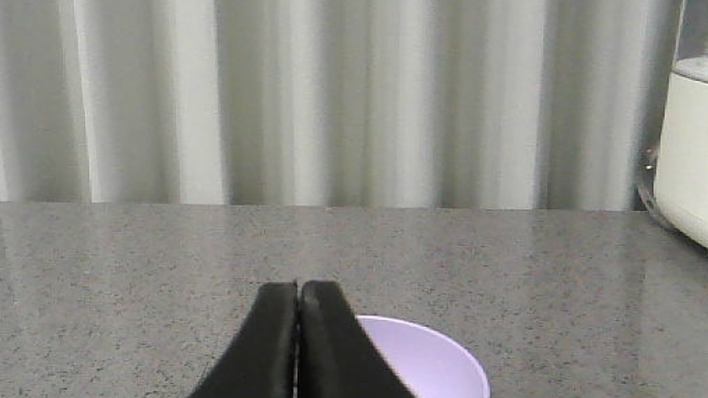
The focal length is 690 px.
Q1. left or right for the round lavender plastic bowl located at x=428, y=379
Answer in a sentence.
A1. With respect to the fingers, the round lavender plastic bowl located at x=428, y=379 is located on the right.

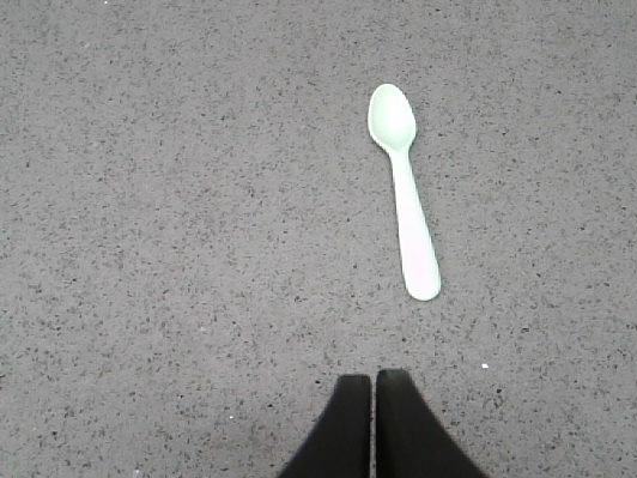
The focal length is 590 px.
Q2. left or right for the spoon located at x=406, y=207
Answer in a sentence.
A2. With respect to the fingers, the spoon located at x=406, y=207 is located on the right.

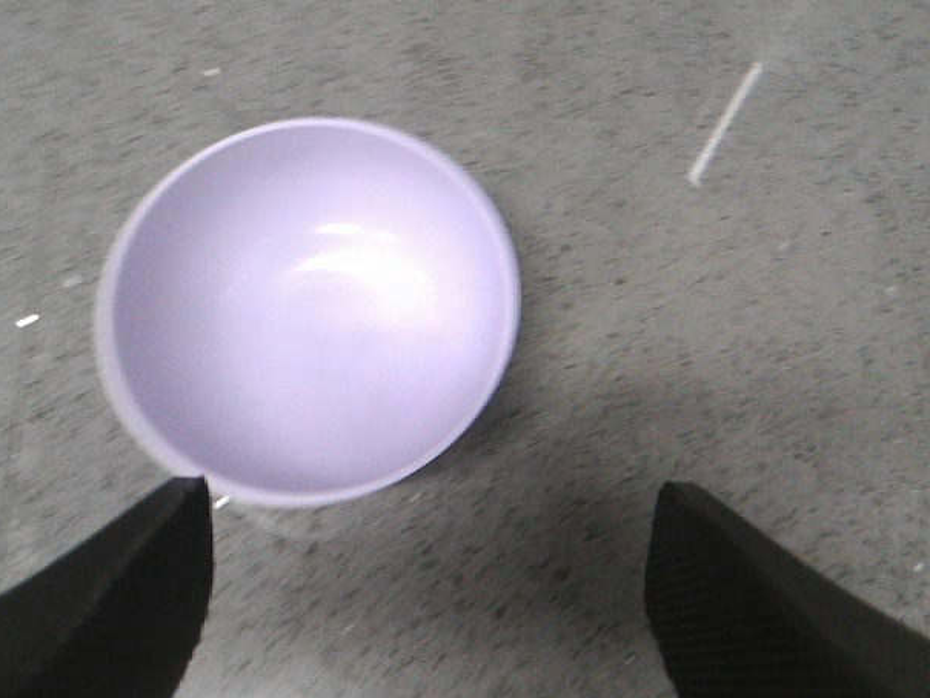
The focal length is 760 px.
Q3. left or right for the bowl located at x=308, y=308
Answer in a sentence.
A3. With respect to the fingers, the bowl located at x=308, y=308 is located on the left.

